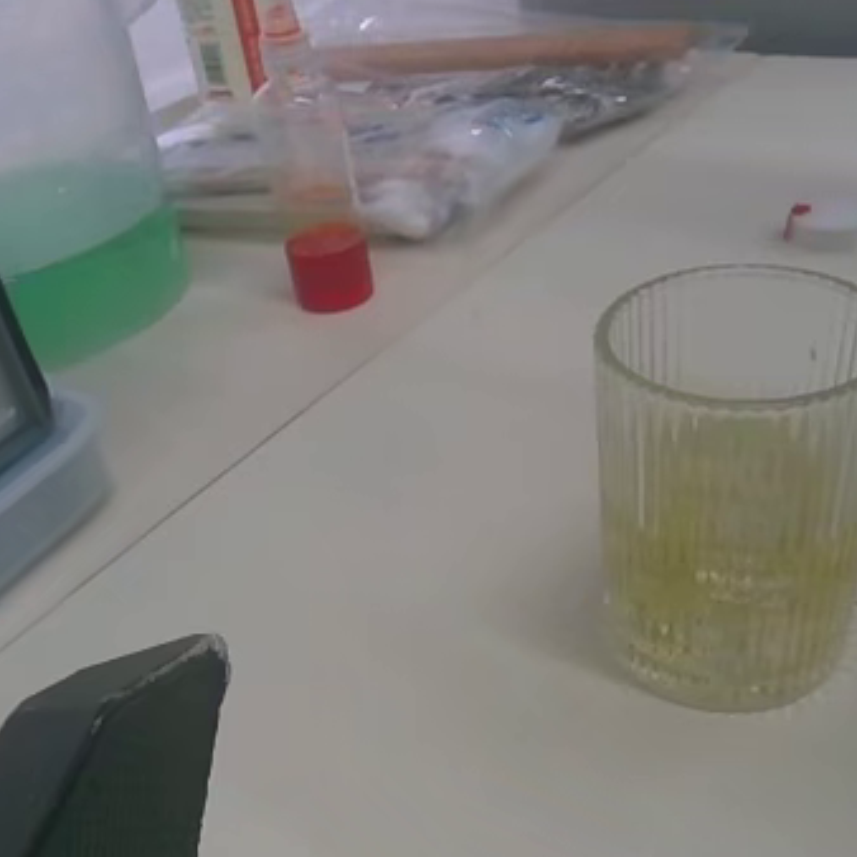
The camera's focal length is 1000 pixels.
Query: Is the cap at (328,257) more than 1 cm wide, edge to edge? Answer yes or no.
Result: Yes.
Query: Tell me how far into the scene the cap at (328,257) sits, measured from the camera. Reply in plain English.
Result: The camera is separated from the cap at (328,257) by 44.6 cm.
